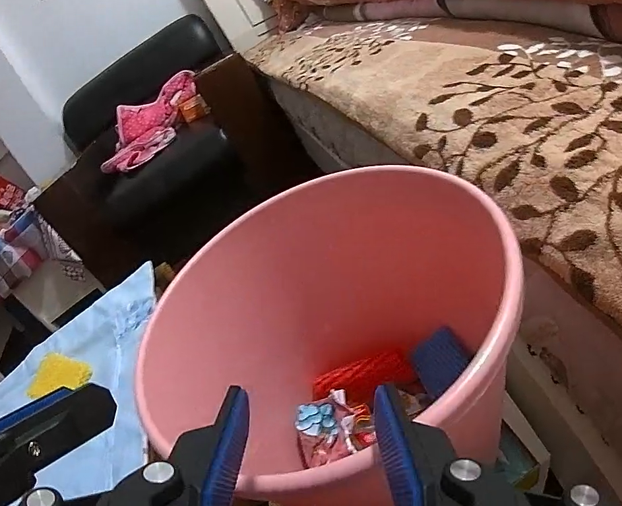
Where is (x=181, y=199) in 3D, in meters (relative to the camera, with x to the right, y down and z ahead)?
(-0.444, -0.189, 1.340)

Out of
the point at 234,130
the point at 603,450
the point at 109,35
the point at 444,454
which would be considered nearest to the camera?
the point at 444,454

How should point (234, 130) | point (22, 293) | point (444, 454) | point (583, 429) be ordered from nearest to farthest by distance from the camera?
point (444, 454) → point (583, 429) → point (234, 130) → point (22, 293)

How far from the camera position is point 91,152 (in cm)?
146.3

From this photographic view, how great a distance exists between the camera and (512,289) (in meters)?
0.147

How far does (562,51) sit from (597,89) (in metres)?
0.100

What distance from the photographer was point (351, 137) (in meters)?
0.617

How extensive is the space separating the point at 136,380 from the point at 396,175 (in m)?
0.204

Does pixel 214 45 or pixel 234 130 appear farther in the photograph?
pixel 214 45

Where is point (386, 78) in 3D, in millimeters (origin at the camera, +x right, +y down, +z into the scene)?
(94, -224, 478)

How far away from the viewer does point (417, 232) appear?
10.55 inches

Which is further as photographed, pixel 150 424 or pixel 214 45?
pixel 214 45

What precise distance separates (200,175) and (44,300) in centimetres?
91.1

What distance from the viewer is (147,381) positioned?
209 mm

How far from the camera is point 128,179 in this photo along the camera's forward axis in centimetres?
135.0

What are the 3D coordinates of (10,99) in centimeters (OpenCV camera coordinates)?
(-146.1, -80.1, 148.5)

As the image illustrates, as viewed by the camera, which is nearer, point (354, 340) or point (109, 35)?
point (354, 340)

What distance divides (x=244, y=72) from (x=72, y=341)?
107.6 centimetres

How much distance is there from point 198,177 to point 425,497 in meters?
1.343

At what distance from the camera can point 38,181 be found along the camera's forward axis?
5.684 feet

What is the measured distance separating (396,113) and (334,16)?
89.2cm

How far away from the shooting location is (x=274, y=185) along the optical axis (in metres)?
1.403

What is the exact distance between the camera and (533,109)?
0.269m
